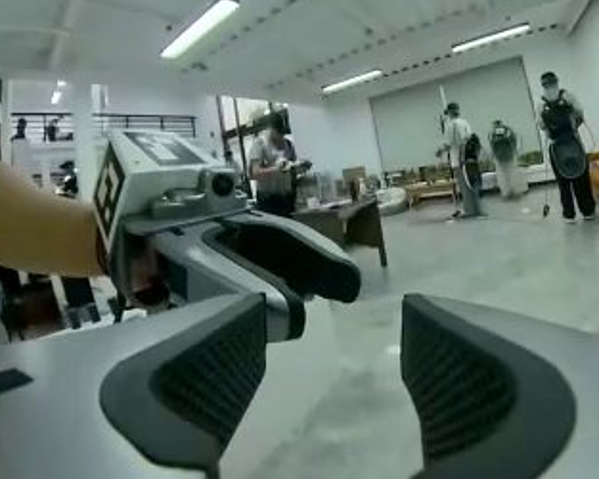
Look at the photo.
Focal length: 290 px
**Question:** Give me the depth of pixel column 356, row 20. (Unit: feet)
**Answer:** 9.2 feet

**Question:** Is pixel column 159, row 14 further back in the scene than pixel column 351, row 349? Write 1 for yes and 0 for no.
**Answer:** 1

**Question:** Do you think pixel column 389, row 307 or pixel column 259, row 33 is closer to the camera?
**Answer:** pixel column 389, row 307

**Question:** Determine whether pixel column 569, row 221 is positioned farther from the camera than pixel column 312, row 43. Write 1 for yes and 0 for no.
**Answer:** 0

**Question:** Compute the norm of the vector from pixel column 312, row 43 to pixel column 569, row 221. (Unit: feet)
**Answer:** 12.9 feet

